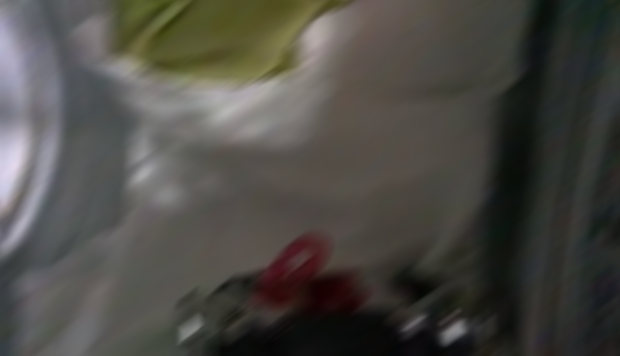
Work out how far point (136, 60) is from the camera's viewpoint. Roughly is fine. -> 268mm
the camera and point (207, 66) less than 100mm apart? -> no
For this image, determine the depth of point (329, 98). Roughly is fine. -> 240mm
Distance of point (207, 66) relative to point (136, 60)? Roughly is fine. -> 65mm
